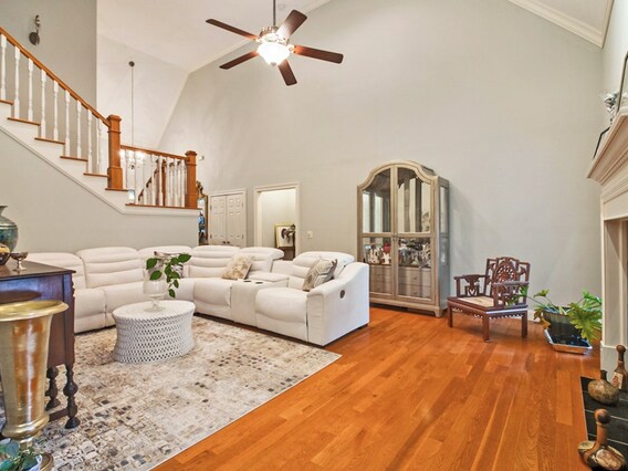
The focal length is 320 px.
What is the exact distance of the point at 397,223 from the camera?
14.6 ft

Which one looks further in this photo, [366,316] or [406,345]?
[366,316]

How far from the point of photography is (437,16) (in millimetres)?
4526

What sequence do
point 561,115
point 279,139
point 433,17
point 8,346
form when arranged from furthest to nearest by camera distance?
1. point 279,139
2. point 433,17
3. point 561,115
4. point 8,346

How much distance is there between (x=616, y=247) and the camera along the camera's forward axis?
2.29 m

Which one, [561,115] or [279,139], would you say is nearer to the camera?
[561,115]

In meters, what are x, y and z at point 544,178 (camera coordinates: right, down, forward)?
(2.79, -0.69, 3.83)

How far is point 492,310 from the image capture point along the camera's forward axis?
3248 mm

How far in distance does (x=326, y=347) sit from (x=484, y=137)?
3.39 m

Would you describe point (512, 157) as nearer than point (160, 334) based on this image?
No

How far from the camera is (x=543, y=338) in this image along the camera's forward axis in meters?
3.31

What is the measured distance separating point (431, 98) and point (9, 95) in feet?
19.3

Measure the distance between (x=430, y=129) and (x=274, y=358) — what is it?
12.4 ft

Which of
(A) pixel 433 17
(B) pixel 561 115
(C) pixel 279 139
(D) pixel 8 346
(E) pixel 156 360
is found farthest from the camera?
(C) pixel 279 139

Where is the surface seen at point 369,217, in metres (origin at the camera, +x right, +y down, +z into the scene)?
(0.84, -0.27, 4.79)

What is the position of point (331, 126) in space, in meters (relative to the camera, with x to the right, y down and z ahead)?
(0.31, -1.94, 5.71)

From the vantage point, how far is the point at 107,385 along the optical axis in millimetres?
2422

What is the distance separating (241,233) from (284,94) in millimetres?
3096

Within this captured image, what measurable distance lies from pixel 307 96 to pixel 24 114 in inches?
168

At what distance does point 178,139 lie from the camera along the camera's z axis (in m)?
8.78

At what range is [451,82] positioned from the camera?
14.6 ft

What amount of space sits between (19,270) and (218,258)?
10.1 ft

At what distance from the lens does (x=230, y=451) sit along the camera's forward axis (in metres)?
1.69
